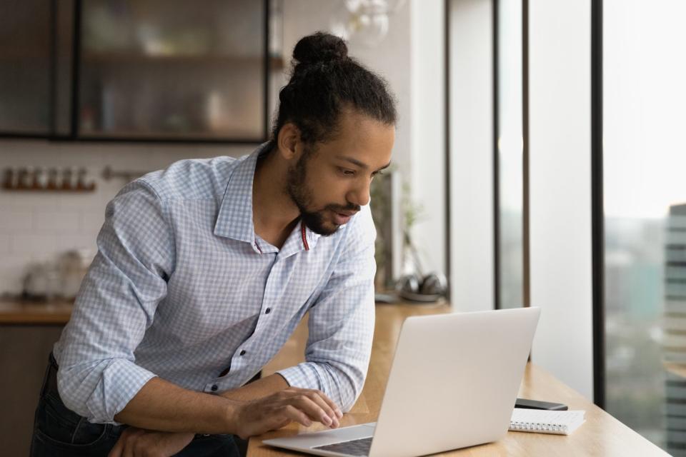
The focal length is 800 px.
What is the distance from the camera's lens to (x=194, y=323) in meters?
1.57

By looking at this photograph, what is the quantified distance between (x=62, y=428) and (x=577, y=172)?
5.25ft

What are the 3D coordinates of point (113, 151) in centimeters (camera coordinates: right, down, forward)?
(-117, -39, 409)

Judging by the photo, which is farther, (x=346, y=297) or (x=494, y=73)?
(x=494, y=73)

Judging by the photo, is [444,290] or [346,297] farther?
[444,290]

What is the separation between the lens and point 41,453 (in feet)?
5.58

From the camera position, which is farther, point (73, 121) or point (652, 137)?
point (73, 121)

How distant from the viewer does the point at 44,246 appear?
403 cm

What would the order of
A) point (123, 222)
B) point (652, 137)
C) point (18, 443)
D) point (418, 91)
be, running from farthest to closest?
point (418, 91) > point (18, 443) > point (652, 137) > point (123, 222)

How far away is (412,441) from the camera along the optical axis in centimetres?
124

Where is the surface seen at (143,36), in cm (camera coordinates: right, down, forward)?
(-93, -90, 377)

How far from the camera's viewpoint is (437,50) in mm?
4715

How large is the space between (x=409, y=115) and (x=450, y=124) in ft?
0.74

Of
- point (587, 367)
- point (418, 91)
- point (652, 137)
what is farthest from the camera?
point (418, 91)

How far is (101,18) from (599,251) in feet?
8.53

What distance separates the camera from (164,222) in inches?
58.0

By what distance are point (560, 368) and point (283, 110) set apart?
1.47 metres

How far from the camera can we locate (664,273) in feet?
6.04

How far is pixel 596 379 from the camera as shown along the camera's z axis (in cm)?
225

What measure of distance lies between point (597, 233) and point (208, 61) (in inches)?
87.0

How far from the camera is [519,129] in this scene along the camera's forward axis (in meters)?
3.25

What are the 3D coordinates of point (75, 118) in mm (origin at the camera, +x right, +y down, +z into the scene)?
(-1248, -511, 3746)

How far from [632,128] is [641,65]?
0.53 feet
